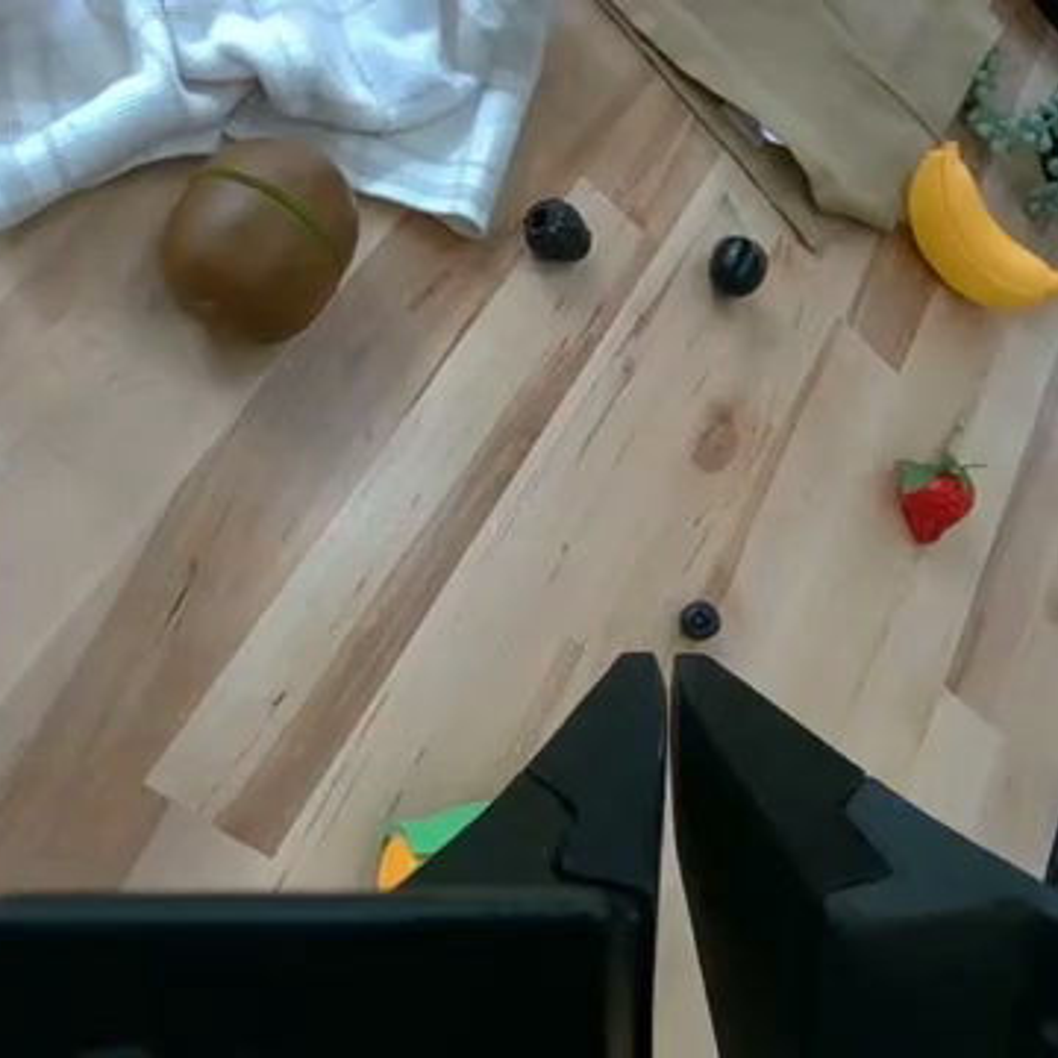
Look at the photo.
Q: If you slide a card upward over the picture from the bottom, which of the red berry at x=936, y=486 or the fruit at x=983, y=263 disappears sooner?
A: the red berry
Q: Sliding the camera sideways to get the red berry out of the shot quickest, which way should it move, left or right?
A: left
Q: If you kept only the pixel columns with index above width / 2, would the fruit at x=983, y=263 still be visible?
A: yes
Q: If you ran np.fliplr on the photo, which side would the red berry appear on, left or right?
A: left
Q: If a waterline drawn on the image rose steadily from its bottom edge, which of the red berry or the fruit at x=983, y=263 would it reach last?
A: the fruit
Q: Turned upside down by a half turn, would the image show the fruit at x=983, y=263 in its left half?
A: yes
